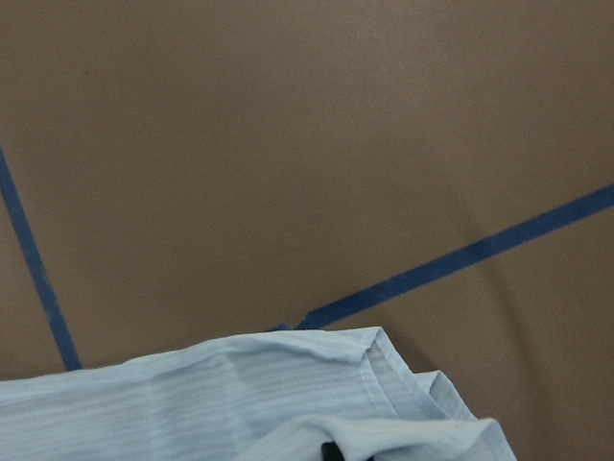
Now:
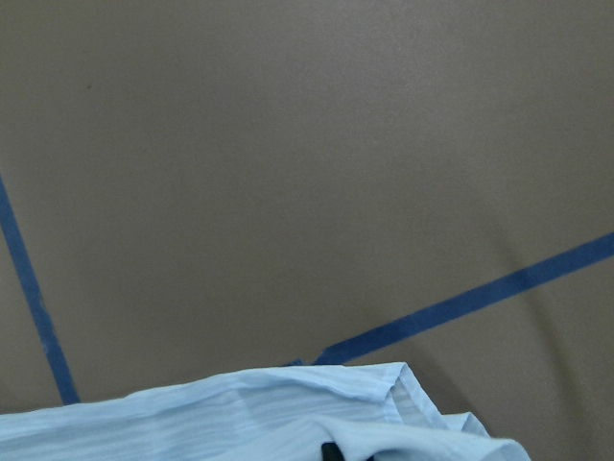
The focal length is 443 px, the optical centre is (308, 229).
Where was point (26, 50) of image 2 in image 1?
[25, 40]
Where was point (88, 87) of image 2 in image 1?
[84, 75]
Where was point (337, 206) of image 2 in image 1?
[317, 183]
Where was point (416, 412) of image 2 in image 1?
[389, 371]
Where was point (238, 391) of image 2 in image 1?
[227, 355]
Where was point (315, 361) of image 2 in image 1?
[298, 325]
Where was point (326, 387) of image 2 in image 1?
[308, 350]
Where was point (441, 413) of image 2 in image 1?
[412, 372]
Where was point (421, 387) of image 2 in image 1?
[395, 349]
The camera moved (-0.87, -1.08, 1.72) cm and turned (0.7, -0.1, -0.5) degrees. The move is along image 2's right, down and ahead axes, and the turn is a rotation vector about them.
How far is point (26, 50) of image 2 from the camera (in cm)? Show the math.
Same point in image 1: (25, 40)
Lens distortion: small
With the camera's turn undone = (25, 40) rotated by (-0.7, 0.1, 0.5) degrees = (29, 44)
Parallax in y = 44 - 50 = -6 px, too small to triangulate
Depth ≈ 25.7 cm
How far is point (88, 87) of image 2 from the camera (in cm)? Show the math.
Same point in image 1: (84, 75)
Lens distortion: small
With the camera's turn undone = (84, 75) rotated by (-0.7, 0.1, 0.5) degrees = (87, 79)
Parallax in y = 79 - 87 = -8 px, too small to triangulate
Depth ≈ 25.0 cm
